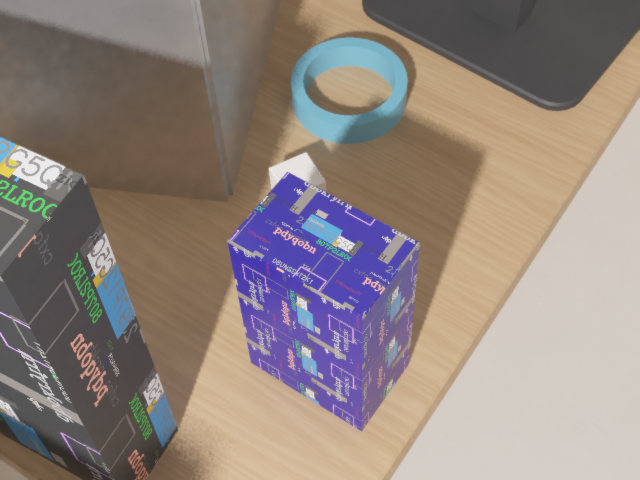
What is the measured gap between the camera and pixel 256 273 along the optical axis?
615 millimetres

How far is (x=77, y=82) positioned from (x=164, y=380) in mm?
218

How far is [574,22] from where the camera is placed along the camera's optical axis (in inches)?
35.39

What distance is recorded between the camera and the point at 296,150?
0.844 metres

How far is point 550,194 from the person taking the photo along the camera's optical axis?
0.812 metres

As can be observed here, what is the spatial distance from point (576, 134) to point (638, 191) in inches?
38.57

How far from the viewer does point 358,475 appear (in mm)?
691

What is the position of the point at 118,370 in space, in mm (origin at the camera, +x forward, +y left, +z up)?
(584, 114, -74)

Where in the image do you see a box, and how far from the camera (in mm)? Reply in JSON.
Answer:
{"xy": [325, 297], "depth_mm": 582}

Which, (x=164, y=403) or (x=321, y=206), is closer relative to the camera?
(x=321, y=206)

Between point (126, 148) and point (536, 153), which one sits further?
point (536, 153)

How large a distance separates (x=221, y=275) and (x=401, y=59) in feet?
0.854

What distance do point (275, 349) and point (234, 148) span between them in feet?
0.618

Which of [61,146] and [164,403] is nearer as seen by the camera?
[164,403]

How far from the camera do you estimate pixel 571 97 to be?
85.2 centimetres

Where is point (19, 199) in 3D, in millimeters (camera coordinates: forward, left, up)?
(459, 134, 18)

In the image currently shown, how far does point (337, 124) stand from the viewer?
0.826 meters

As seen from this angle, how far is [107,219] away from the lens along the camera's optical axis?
2.663ft
